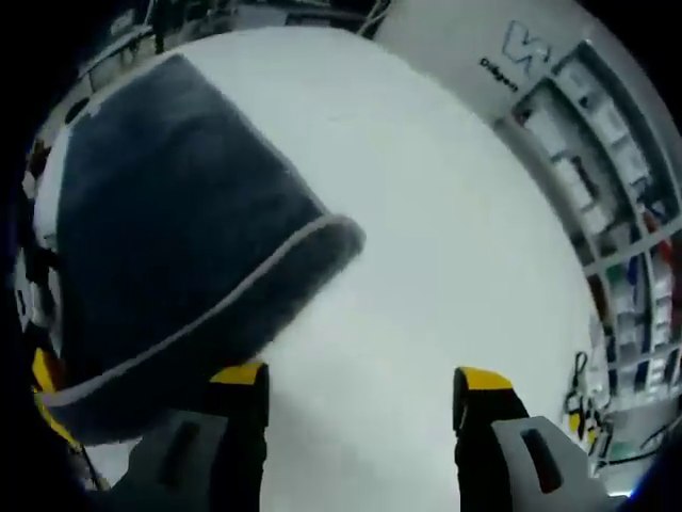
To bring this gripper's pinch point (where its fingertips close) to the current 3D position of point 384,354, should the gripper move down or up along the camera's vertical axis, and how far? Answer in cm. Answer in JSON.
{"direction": "down", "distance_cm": 2.4}

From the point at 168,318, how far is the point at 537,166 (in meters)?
2.43

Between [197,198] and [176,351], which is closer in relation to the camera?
[176,351]

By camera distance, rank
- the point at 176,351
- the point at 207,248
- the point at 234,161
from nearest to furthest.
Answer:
the point at 176,351, the point at 207,248, the point at 234,161

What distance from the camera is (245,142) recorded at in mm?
210

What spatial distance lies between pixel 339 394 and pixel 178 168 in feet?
0.92

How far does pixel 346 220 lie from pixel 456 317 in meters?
0.16

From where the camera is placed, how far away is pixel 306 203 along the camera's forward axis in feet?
0.68

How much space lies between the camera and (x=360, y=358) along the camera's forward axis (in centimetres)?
18.3

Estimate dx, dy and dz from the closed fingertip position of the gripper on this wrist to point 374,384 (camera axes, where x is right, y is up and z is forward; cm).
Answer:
(0.5, -4.8, 5.2)

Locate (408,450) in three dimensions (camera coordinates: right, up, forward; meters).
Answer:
(0.052, -0.182, 0.165)

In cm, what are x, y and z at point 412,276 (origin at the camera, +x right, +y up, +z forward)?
(5.9, -1.1, 22.8)

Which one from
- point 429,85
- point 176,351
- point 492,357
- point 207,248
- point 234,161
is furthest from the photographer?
point 429,85

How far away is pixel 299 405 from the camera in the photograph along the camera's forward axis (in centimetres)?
15.3

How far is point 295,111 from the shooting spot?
25.6 cm

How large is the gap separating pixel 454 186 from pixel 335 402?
1.078ft

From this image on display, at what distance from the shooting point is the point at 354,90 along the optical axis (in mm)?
329

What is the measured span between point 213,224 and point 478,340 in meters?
0.31

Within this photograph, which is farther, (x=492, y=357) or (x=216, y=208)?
(x=492, y=357)

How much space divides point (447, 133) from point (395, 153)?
196mm

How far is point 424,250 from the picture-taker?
245mm

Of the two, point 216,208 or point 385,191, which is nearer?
point 216,208

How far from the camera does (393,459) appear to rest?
15.8 cm

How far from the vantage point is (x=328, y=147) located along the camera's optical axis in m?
0.25

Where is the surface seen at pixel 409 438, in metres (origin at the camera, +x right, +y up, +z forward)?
(0.052, -0.168, 0.170)

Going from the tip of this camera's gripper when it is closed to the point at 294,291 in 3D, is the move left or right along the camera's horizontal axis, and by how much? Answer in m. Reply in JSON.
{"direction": "left", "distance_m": 0.061}

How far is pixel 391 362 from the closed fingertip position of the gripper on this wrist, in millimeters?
74
